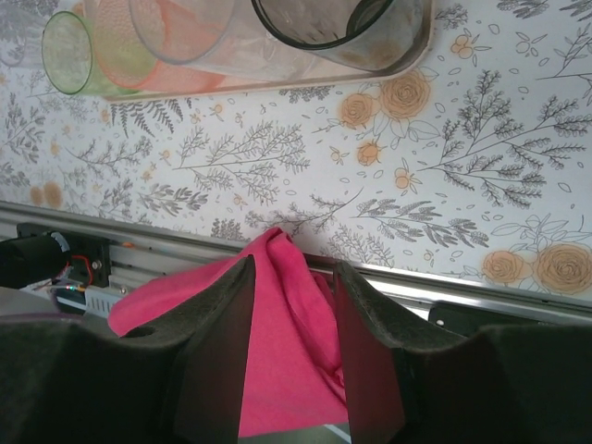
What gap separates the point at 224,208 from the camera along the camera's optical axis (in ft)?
1.291

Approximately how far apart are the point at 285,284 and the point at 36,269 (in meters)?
0.359

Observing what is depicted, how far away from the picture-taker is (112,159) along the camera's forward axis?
0.455 metres

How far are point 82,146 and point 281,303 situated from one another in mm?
355

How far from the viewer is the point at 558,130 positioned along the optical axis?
0.256 metres

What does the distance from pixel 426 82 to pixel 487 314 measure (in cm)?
19.2

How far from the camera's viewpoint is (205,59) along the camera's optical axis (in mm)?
209

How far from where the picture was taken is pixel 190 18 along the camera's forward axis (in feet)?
0.704

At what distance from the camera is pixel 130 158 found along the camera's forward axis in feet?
1.448

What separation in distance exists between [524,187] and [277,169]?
0.690 feet

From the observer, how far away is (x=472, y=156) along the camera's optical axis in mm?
282

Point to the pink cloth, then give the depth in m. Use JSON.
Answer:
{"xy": [278, 371], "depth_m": 0.331}

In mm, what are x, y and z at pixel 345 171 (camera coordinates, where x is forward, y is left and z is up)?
(328, -43, 44)

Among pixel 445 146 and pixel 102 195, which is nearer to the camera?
pixel 445 146

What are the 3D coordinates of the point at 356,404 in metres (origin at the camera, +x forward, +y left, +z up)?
(0.089, -0.014, -0.045)

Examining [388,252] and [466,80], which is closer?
[466,80]

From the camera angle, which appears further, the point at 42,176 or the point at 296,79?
the point at 42,176

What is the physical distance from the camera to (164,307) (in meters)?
0.388
